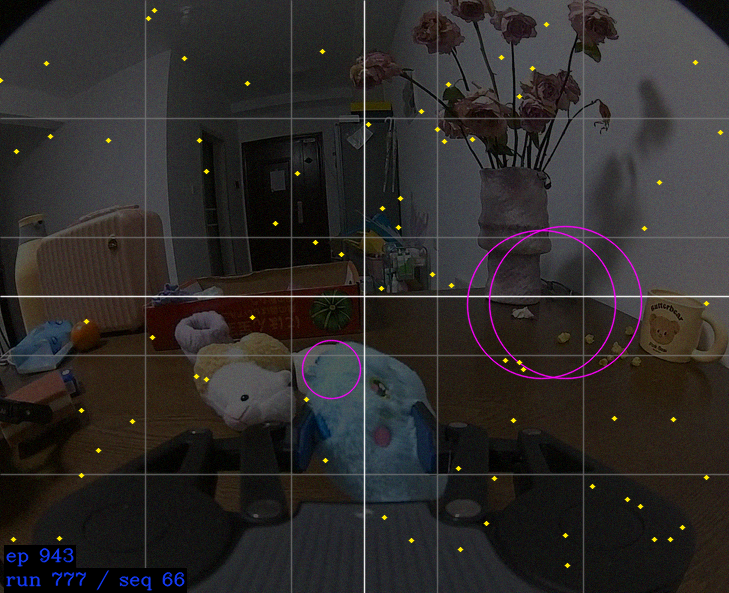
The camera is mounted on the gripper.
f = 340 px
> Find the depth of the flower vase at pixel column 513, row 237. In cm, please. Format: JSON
{"value_cm": 51.1}
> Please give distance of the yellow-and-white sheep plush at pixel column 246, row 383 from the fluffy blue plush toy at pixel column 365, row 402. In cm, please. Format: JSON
{"value_cm": 15.9}
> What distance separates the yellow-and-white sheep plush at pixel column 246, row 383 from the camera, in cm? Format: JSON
{"value_cm": 25.0}
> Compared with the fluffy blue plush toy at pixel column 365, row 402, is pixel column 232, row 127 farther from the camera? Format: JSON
{"value": true}
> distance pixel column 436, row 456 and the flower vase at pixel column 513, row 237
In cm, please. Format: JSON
{"value_cm": 50.9}
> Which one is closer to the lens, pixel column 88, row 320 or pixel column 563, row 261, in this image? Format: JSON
{"value": "pixel column 88, row 320"}
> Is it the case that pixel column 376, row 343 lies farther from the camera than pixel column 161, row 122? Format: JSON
{"value": false}
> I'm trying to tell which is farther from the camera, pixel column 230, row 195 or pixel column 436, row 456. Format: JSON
{"value": "pixel column 230, row 195"}
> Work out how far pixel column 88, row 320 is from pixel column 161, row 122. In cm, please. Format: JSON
{"value_cm": 265.5}
